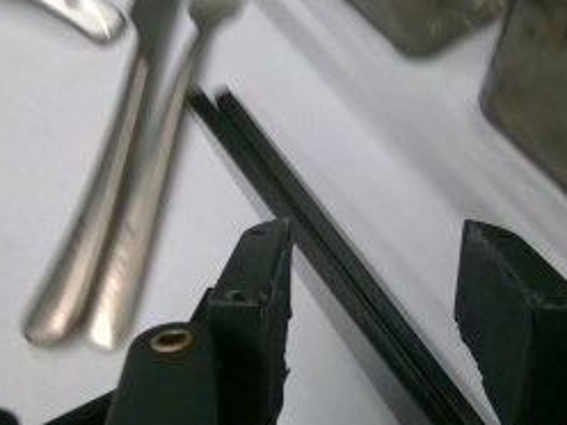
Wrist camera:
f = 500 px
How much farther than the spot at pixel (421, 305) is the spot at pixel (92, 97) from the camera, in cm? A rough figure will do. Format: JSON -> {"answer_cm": 6}
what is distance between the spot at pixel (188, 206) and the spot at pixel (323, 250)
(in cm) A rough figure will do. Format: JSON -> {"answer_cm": 5}
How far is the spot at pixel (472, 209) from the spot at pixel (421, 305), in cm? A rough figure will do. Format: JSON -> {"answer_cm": 4}
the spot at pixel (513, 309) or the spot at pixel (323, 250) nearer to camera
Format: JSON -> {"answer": "spot at pixel (513, 309)"}
